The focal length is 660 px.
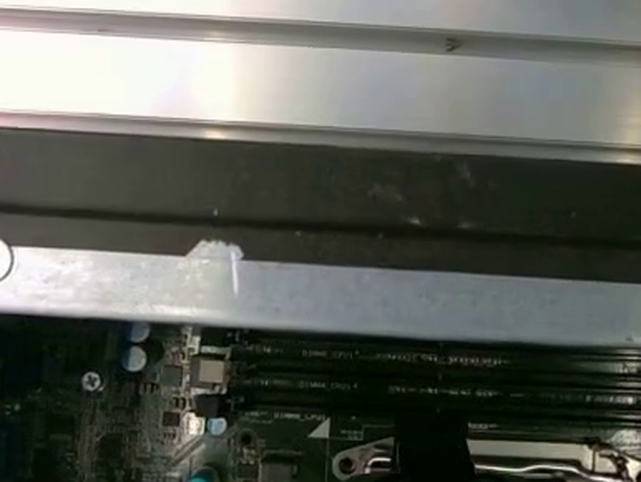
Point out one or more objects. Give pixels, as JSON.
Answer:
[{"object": "case wall", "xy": [391, 283]}]

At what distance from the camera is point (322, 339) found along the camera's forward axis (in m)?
0.211

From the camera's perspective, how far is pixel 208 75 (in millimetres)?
246

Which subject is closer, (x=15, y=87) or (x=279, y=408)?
(x=279, y=408)

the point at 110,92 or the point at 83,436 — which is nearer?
the point at 83,436

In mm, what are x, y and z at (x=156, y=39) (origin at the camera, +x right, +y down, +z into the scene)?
(-61, -76, 249)

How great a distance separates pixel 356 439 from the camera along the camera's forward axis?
212mm

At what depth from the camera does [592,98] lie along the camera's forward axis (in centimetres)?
23.5

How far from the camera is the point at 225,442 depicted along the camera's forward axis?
8.49 inches

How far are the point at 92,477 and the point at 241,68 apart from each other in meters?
0.146

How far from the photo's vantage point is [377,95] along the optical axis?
242 mm

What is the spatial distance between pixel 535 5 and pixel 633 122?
58 mm

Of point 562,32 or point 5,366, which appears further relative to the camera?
point 562,32

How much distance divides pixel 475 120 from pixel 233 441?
13.8 cm

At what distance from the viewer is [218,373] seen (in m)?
0.199

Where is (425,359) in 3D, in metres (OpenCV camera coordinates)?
(0.034, 0.037, 0.210)

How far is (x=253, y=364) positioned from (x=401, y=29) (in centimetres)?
13.4

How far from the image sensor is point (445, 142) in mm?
239
